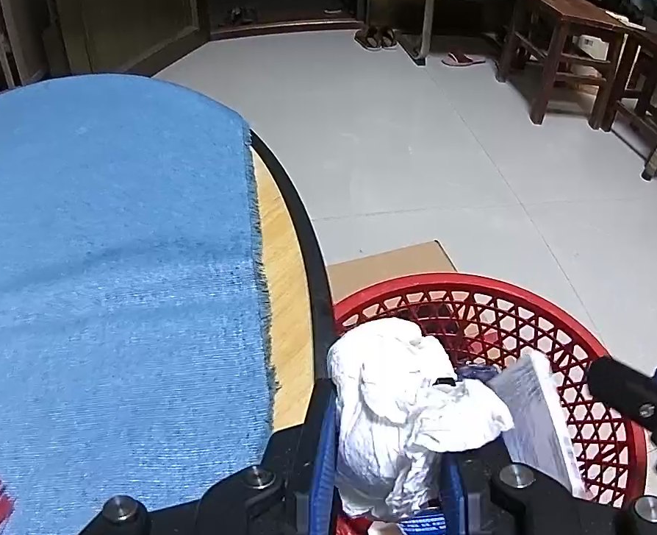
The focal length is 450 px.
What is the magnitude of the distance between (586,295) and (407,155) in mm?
718

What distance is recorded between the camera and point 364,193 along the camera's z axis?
4.223 feet

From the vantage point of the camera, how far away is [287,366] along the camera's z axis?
0.218 m

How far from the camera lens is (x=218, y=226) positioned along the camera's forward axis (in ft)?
0.945

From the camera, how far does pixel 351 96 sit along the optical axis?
5.590ft

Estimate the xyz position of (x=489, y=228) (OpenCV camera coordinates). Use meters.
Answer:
(0.438, -0.108, 1.180)

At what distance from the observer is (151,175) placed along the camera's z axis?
0.331 meters

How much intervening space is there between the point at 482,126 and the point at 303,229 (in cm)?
148.6

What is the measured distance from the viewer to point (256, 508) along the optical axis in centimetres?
7.1

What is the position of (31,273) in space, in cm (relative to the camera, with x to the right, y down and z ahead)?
(-20.8, 0.3, 26.5)

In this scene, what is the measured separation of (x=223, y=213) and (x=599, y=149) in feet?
5.517

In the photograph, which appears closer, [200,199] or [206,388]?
[206,388]

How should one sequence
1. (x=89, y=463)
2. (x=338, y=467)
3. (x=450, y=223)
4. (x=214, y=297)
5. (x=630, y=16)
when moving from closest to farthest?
1. (x=338, y=467)
2. (x=89, y=463)
3. (x=214, y=297)
4. (x=450, y=223)
5. (x=630, y=16)

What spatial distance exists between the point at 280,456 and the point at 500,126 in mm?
1712

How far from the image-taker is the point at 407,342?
118mm

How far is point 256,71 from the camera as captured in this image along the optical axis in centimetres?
190.2

